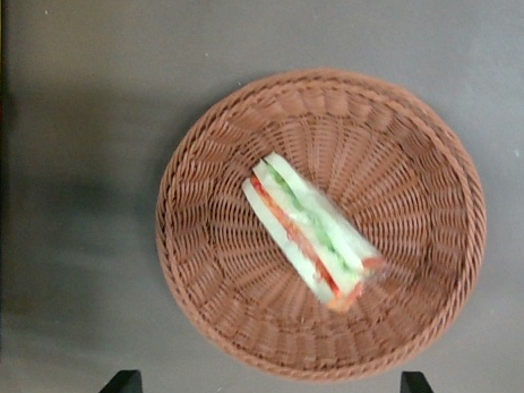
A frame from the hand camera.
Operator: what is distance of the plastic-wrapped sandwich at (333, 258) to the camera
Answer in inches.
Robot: 13.0in
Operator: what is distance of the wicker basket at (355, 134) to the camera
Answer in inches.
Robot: 15.8in
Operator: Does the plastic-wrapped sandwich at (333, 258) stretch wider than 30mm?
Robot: yes
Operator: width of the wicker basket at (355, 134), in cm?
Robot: 28.8cm
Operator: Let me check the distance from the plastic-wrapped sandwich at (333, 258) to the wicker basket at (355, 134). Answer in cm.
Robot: 13.3cm
